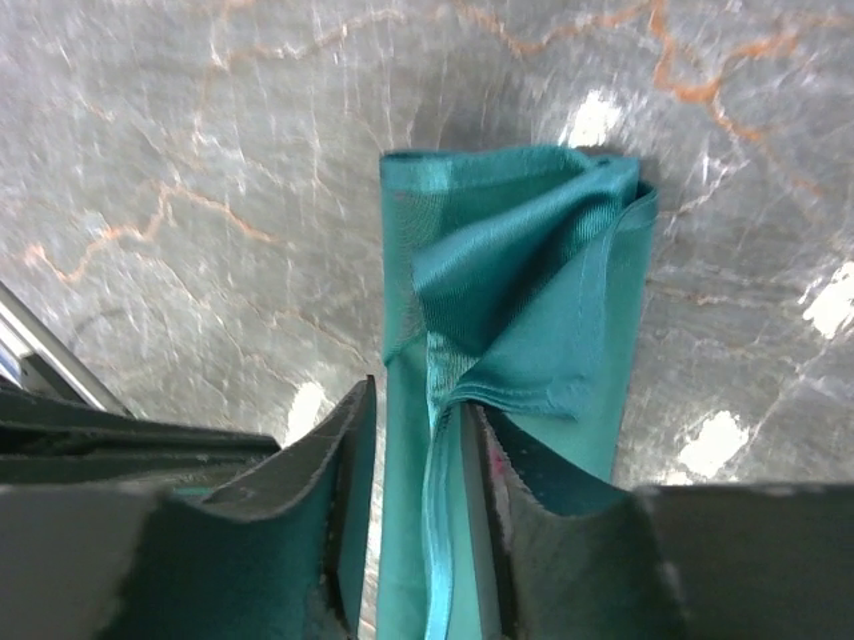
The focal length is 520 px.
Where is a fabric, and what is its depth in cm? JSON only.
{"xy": [517, 247], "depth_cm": 15.0}
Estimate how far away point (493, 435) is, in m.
0.102
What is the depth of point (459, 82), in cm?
16.4
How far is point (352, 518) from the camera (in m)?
0.091
